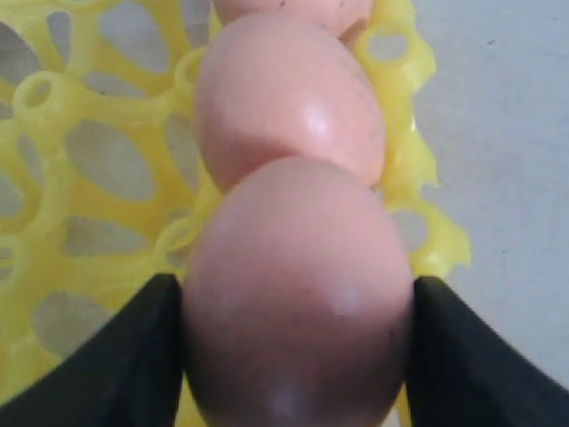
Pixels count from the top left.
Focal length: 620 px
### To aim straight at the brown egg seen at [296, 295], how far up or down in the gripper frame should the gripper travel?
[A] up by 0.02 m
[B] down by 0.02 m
[A] up by 0.02 m

